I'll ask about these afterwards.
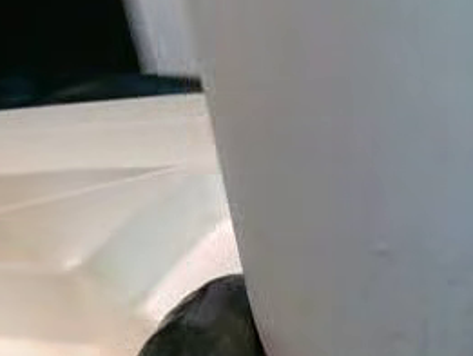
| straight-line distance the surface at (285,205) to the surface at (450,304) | 2 cm |
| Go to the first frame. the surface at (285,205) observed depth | 7 cm |
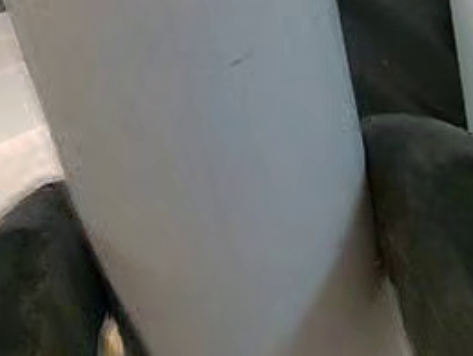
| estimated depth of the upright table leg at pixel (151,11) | 6 cm |
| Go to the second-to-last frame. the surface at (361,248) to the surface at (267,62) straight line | 2 cm |
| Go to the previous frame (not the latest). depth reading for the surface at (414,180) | 7 cm |
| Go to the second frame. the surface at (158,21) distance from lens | 6 cm |
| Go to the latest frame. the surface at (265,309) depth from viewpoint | 8 cm |
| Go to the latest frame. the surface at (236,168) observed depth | 7 cm |
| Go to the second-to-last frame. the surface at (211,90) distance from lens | 7 cm |
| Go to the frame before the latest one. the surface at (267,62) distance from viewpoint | 7 cm |
